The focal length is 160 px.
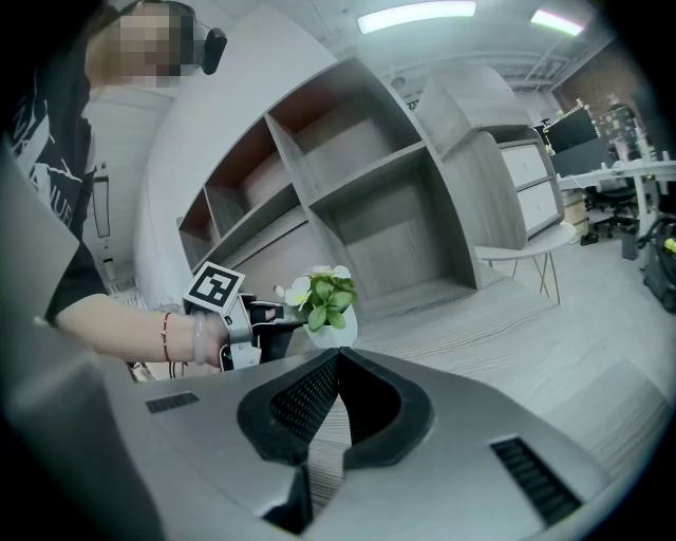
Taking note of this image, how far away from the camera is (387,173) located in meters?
0.288

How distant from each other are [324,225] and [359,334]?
0.239m

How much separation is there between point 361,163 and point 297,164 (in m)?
0.162

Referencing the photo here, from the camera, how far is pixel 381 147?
33.7 centimetres

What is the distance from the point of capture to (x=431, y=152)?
8.20 inches

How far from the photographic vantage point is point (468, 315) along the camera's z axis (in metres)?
0.196

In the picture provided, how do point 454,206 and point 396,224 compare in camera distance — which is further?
point 396,224

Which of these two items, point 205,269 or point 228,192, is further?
point 228,192

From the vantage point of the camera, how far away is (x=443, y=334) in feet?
0.625

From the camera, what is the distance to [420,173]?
313mm

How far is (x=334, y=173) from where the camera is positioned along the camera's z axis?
1.289 ft

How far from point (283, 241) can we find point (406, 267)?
0.377m

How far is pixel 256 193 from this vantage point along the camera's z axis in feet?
1.610

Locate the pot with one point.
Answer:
[334, 330]

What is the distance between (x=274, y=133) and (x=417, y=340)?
1.621 ft

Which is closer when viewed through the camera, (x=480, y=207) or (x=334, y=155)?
(x=334, y=155)

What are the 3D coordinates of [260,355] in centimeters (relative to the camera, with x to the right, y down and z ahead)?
(-10.2, 11.1, 18.1)

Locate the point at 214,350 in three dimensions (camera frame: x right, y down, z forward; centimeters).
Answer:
(-15.2, 9.8, 15.4)
